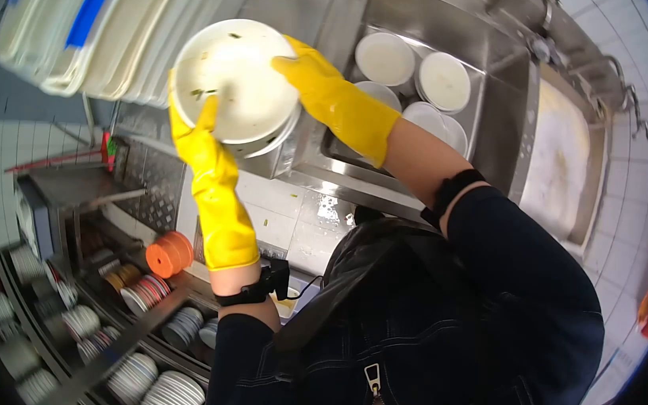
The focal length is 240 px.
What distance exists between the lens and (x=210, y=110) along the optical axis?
27.7 centimetres

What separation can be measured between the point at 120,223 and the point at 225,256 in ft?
6.594

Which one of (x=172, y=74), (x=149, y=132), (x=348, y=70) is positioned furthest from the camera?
(x=348, y=70)

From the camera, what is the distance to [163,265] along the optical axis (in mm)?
1320

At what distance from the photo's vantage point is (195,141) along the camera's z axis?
273mm

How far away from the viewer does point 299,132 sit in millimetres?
508

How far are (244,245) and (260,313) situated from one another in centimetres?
10.5

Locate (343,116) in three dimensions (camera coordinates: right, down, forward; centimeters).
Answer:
(2.6, -11.1, 30.3)

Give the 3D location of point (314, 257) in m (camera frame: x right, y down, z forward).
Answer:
(-0.056, 0.332, 1.440)

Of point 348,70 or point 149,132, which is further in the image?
point 348,70

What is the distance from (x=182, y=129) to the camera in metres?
0.279

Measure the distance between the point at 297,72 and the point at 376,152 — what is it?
0.514 ft

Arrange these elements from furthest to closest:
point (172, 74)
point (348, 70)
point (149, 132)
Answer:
point (348, 70) → point (149, 132) → point (172, 74)

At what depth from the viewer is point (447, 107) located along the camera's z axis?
0.651 m

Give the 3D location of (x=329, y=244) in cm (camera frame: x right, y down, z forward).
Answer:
(3.4, 25.1, 145.4)

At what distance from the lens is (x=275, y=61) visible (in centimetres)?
32.2

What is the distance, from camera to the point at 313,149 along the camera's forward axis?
1.701ft

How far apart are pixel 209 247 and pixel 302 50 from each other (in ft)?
1.026

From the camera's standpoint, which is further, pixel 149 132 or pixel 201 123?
pixel 149 132

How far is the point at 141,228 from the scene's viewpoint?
1558 mm

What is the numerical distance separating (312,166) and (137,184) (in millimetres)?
1709

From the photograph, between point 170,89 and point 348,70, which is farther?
point 348,70

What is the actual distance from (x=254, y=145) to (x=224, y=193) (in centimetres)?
14.5
